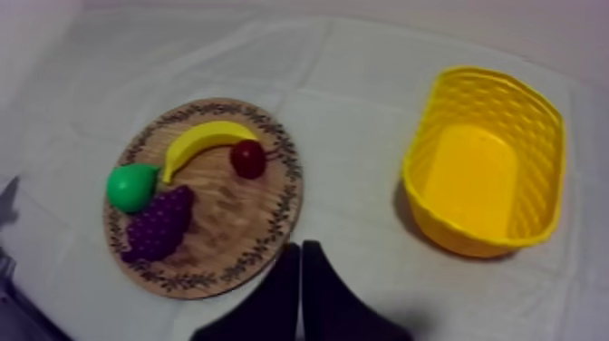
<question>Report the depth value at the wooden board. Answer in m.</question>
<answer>0.446 m from the camera.</answer>
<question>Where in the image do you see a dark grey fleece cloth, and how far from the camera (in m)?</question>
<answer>I can't tell, because I don't see any dark grey fleece cloth.</answer>
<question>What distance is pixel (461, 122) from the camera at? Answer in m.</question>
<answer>I'd estimate 0.471 m.</answer>
